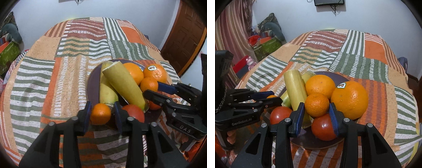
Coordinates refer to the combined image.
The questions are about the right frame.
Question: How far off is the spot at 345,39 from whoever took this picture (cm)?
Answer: 35.5 centimeters

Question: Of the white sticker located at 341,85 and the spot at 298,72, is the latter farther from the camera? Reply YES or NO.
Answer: YES

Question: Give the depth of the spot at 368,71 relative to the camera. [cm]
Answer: 22.9 centimeters

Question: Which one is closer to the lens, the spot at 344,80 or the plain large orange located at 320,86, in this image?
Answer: The plain large orange located at 320,86

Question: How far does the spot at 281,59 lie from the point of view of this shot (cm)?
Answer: 33.6 centimeters

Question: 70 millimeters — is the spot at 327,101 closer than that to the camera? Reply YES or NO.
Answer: NO

